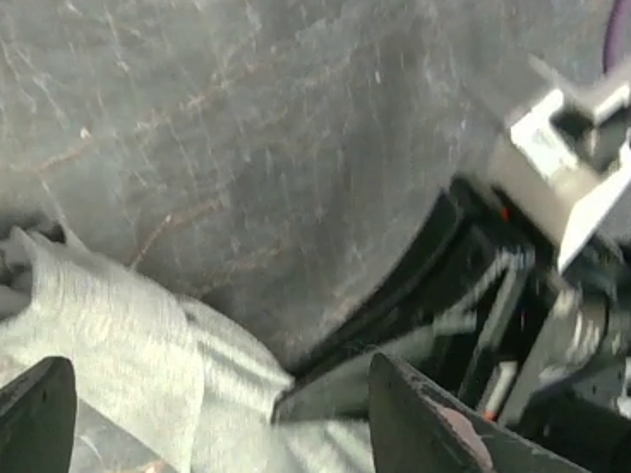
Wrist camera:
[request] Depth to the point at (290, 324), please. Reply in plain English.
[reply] The point at (290, 324) is at a depth of 39.7cm.
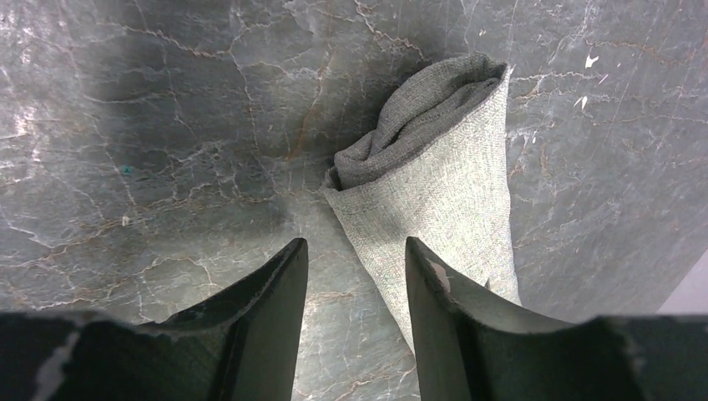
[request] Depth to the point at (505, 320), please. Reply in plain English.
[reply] The point at (505, 320) is at a depth of 6.9cm.
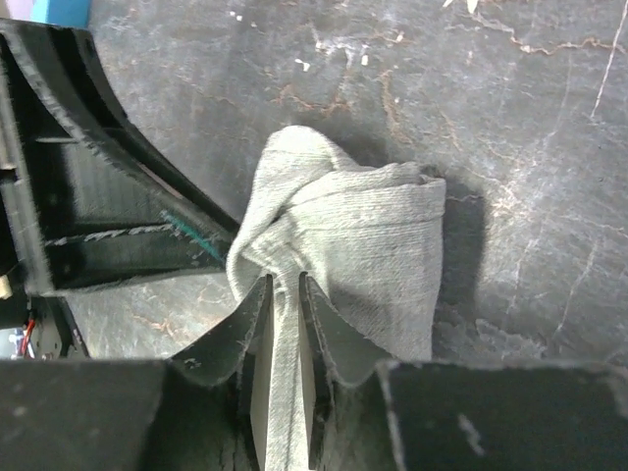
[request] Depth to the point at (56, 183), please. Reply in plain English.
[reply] The point at (56, 183) is at a depth of 15.6cm.
